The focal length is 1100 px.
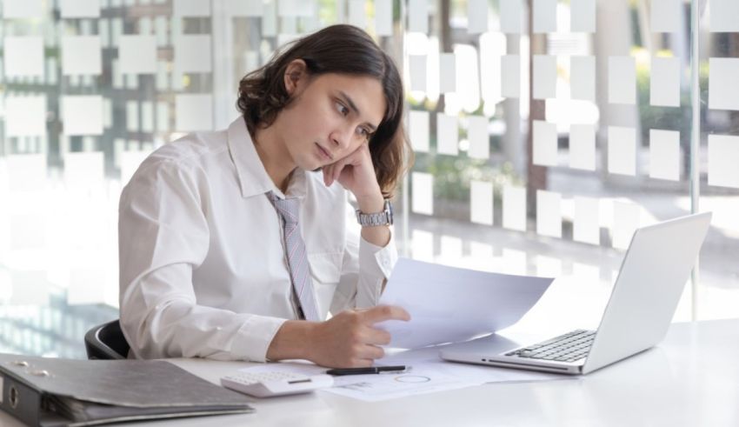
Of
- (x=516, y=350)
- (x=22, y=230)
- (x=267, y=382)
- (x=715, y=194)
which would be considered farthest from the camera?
(x=22, y=230)

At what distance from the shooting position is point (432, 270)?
6.25 ft

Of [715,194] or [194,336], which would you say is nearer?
[194,336]

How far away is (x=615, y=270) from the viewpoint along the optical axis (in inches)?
146

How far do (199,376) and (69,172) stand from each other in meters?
2.71

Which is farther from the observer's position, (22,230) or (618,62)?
(22,230)

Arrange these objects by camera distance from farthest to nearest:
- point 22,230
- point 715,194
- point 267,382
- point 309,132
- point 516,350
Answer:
point 22,230 > point 715,194 > point 309,132 > point 516,350 > point 267,382

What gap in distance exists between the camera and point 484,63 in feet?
13.7

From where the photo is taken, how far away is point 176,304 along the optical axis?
6.69ft

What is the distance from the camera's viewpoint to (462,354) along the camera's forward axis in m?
1.98

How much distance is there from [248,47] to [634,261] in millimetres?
3115

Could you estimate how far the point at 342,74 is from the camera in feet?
7.82

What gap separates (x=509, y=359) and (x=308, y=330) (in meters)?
0.36

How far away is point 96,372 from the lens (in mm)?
1672

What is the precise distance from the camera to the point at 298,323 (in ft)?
6.40

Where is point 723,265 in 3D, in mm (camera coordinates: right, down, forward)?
(1094, 161, 3396)

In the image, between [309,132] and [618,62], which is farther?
[618,62]

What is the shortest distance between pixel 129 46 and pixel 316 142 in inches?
89.2

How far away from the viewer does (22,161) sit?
14.0ft

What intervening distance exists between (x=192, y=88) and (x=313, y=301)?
2248 millimetres

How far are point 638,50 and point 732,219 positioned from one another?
2.10ft

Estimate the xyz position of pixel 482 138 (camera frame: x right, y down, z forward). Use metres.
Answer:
(0.43, -0.28, 4.18)

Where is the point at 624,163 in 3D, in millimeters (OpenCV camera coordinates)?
(844, -164, 3635)
